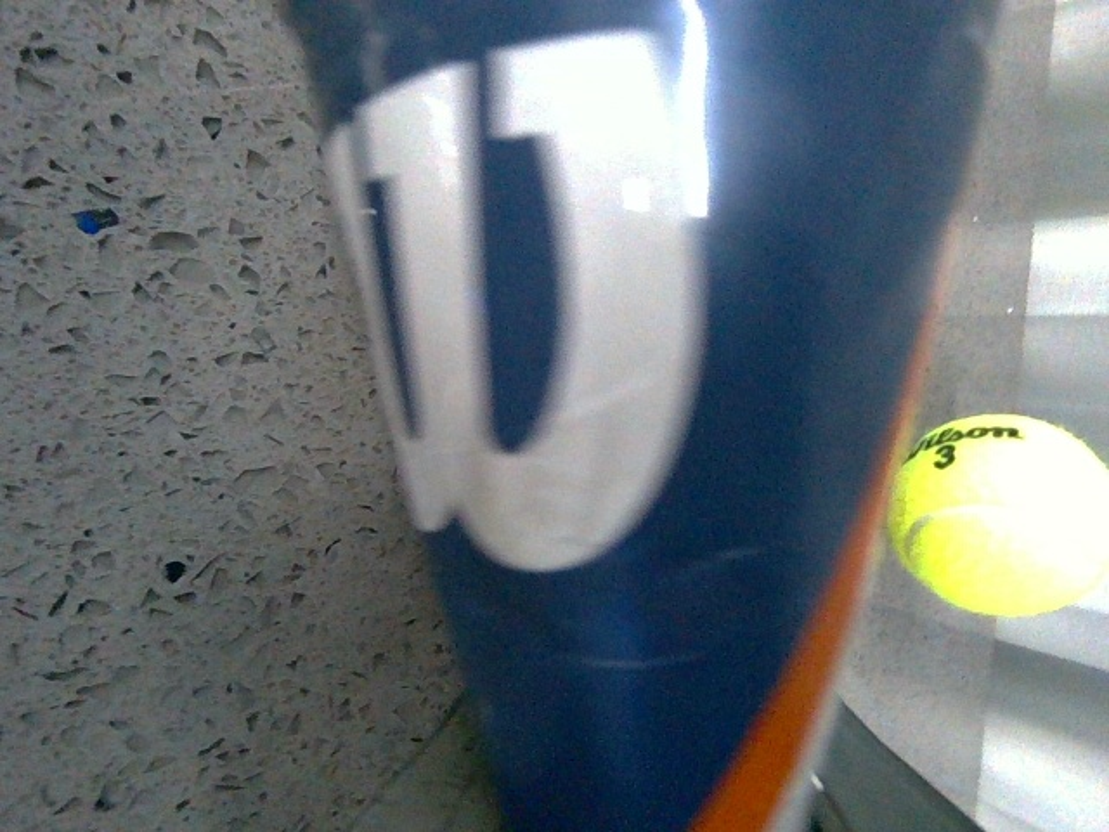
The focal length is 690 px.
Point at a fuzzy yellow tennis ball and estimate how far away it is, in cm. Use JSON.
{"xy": [1000, 513], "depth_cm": 21.1}
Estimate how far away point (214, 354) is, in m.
0.088
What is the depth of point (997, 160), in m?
0.315
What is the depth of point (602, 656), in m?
0.071
